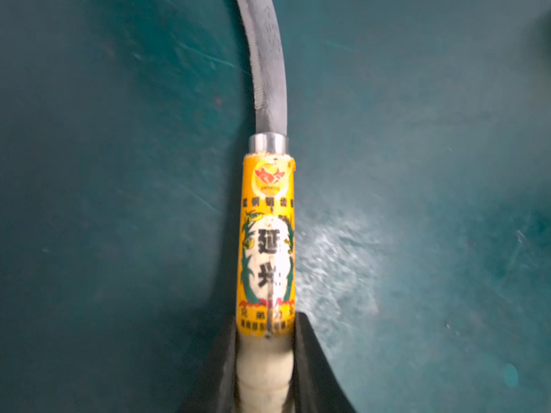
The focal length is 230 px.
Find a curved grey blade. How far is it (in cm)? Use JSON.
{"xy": [277, 122], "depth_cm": 9.5}
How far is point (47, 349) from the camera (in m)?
0.081
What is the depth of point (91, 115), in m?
0.090
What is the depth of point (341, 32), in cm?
11.9
